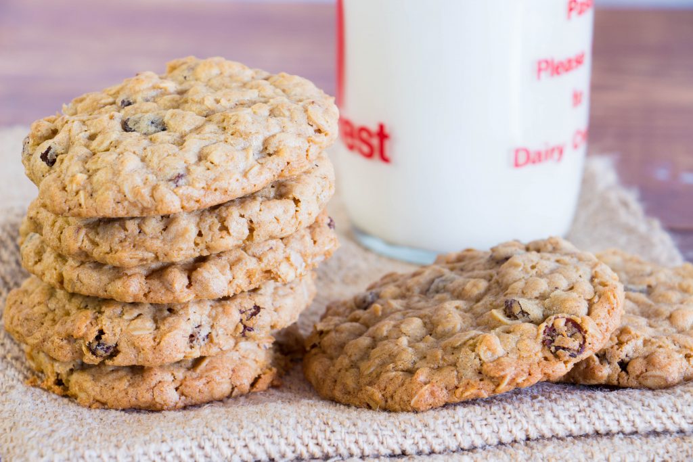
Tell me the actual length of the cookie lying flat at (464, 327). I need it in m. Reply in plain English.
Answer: I'd guess 0.082 meters.
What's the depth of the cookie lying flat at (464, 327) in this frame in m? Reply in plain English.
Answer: 0.330 meters from the camera.
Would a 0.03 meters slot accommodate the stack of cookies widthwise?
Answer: no
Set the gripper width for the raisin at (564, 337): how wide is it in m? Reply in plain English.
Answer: Best guess: 0.010 meters.
